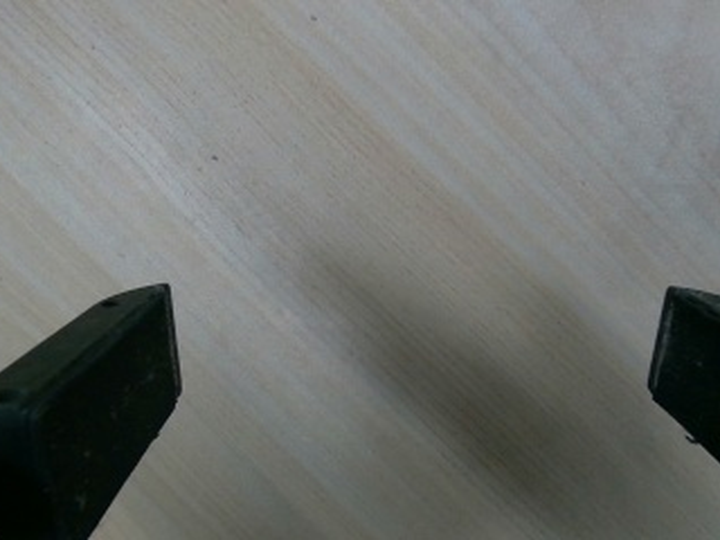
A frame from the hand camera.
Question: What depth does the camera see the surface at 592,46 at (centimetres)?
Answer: 10.8 cm

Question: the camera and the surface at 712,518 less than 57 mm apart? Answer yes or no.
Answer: no

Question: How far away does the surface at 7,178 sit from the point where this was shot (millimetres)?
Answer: 139 mm

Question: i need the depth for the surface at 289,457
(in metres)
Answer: 0.136 m

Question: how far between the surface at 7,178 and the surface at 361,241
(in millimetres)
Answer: 102 mm

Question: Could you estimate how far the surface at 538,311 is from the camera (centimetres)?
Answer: 11.9 cm

